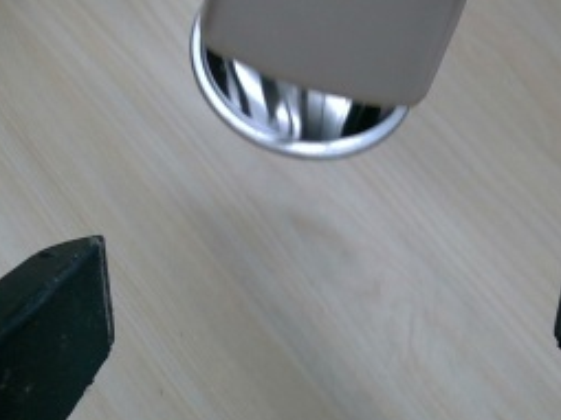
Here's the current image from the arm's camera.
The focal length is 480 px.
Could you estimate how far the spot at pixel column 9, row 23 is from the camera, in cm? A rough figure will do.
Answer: 29 cm
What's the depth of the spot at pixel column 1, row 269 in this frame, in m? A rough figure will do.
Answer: 0.24 m
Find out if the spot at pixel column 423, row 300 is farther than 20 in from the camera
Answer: no
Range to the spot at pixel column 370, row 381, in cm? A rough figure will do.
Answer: 25 cm
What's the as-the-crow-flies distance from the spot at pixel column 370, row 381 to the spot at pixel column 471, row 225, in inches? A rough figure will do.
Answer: 5 in
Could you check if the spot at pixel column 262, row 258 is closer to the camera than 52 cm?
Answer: yes
